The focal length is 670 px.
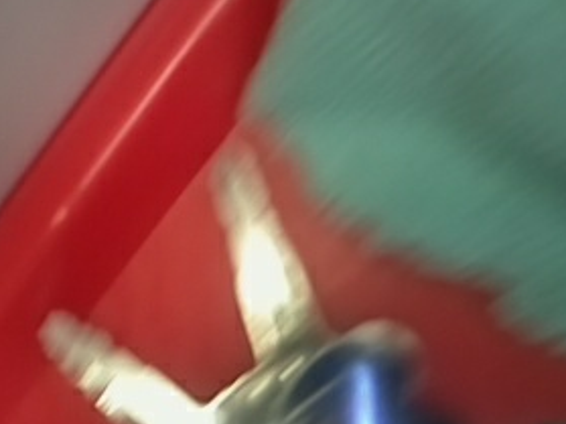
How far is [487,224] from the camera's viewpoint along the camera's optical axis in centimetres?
10.1

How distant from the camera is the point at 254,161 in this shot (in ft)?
0.37

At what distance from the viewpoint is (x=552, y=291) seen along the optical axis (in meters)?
0.10

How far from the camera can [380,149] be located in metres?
0.10

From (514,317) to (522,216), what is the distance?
0.02 metres

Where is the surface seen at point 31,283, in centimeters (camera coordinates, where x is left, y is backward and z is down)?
(4.1, -10.8, 1.1)

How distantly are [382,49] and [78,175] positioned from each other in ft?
0.16

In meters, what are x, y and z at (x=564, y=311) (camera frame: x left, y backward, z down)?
(-0.042, -0.099, 0.014)

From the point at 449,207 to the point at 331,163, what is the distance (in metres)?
0.02

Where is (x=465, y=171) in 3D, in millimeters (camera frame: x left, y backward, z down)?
(-27, -101, -6)

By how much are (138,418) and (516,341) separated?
0.210 feet

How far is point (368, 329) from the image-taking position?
10.6cm

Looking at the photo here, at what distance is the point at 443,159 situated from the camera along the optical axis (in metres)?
0.10

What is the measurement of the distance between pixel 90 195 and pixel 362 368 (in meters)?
0.05

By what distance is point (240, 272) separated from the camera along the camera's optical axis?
0.11 meters

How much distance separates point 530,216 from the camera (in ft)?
0.33

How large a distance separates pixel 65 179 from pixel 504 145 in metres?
0.07

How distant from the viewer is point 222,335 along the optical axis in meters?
0.11
